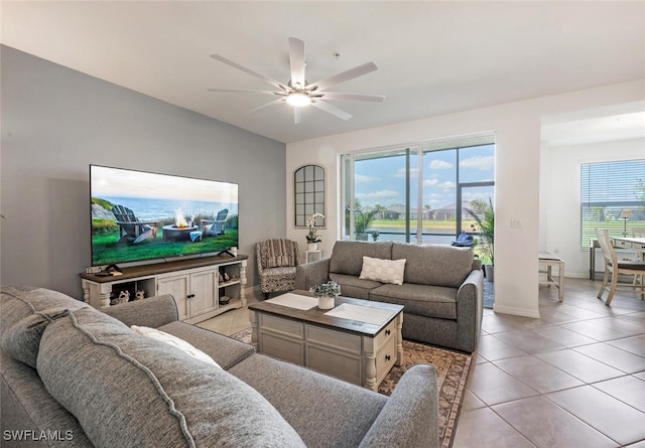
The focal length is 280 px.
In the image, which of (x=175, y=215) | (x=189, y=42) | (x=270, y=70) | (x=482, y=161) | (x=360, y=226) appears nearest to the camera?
(x=189, y=42)

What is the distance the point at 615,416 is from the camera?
172cm

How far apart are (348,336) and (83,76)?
3.40 m

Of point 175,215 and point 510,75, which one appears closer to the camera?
point 510,75

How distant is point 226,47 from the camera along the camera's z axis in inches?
89.5

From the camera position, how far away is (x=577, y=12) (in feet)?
6.23

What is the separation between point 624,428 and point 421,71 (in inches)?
117

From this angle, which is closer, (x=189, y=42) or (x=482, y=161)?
(x=189, y=42)

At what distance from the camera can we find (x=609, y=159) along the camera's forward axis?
501 centimetres

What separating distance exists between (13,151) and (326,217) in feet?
12.3

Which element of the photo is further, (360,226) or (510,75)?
(360,226)

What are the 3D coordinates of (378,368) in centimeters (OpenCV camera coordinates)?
(39, 102, 194)

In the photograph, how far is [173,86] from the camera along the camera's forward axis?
9.55 ft

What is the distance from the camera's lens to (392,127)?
4266mm

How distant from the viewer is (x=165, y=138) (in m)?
3.33

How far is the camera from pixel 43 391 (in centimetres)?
80

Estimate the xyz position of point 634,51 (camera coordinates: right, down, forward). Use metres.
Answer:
(2.67, -1.47, 2.36)

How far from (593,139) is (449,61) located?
4422mm

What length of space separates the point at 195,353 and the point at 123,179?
7.88ft

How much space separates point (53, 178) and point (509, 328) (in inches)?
188

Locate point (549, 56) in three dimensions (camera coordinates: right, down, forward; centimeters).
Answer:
(199, -146, 242)

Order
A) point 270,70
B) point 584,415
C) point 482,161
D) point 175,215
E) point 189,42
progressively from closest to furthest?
point 584,415, point 189,42, point 270,70, point 175,215, point 482,161

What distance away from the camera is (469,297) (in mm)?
2461
